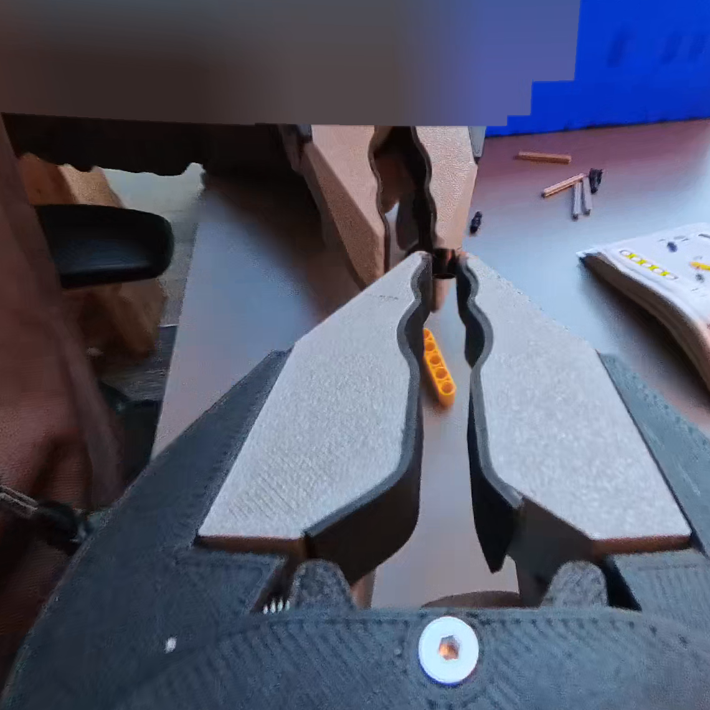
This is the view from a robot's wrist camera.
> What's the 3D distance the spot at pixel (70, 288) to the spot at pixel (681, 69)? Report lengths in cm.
approx. 47.7 cm
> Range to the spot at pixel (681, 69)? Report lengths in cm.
approx. 32.7 cm
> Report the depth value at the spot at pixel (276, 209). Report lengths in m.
approx. 0.318 m
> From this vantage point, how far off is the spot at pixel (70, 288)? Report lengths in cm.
approx. 38.4 cm
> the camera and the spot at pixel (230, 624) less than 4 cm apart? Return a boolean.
false
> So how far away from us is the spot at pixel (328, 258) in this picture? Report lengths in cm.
approx. 28.4 cm
